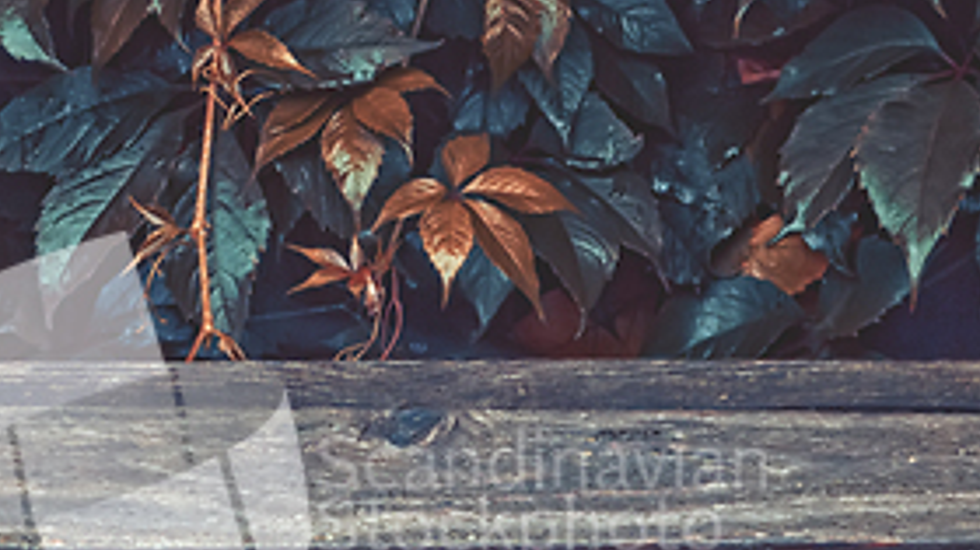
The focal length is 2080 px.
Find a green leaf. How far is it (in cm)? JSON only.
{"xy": [232, 232], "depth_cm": 92.4}
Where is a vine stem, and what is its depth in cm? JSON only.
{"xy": [211, 117], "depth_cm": 91.3}
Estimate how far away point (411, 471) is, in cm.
83.3
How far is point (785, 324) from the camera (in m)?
0.943
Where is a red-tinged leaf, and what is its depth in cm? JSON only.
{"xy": [922, 162], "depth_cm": 90.0}
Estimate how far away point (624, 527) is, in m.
0.829
